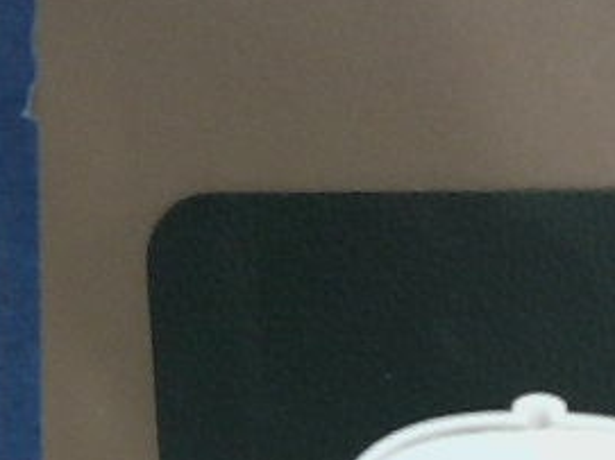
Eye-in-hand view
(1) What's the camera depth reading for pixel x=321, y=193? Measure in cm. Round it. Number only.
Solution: 17
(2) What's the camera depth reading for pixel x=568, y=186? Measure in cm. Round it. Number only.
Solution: 16
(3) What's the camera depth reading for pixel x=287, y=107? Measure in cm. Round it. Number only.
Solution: 17
